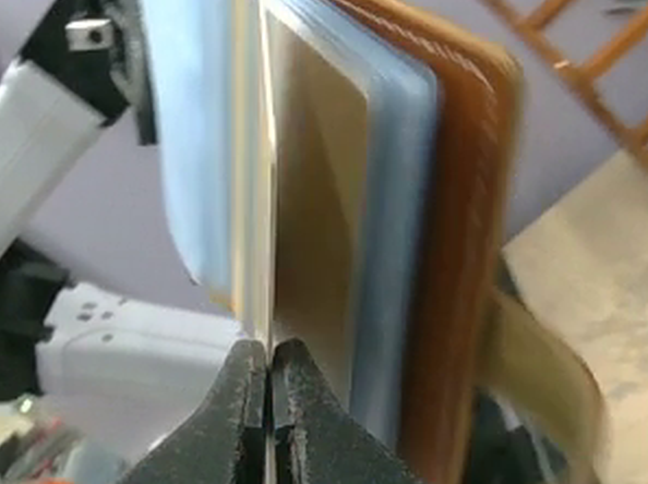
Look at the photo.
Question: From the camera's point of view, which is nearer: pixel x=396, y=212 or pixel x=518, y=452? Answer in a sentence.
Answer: Between pixel x=396, y=212 and pixel x=518, y=452, the lens is nearest to pixel x=396, y=212.

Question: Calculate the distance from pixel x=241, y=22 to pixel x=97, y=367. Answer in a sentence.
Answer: A string stretched from pixel x=241, y=22 to pixel x=97, y=367 would measure 0.413 m.

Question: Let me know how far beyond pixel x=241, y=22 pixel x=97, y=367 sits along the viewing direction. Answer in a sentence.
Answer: Subtracting the depth of pixel x=241, y=22 from that of pixel x=97, y=367 gives 0.374 m.

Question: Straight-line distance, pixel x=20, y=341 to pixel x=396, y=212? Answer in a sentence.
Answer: The distance separating pixel x=20, y=341 and pixel x=396, y=212 is roughly 0.447 m.

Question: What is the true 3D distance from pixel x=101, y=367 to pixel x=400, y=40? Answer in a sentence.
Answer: The estimated distance from pixel x=400, y=40 to pixel x=101, y=367 is 0.449 m.

